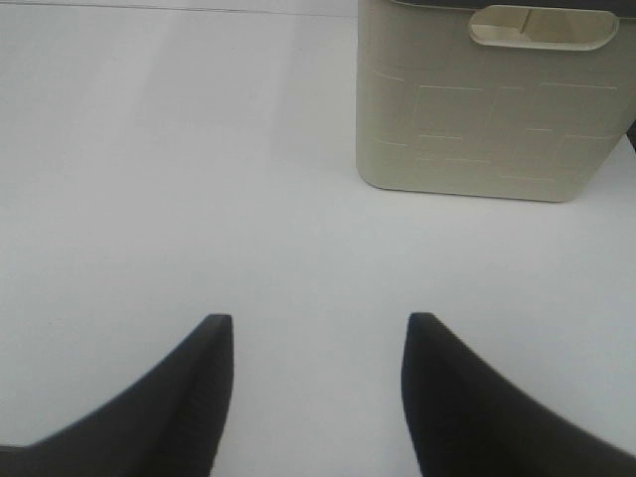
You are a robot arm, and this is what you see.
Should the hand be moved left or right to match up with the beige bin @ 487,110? Going by the photo, right.
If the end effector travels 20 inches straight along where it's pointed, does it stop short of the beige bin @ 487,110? nope
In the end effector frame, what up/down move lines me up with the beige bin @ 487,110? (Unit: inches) 0.8 inches up relative to the gripper axis.
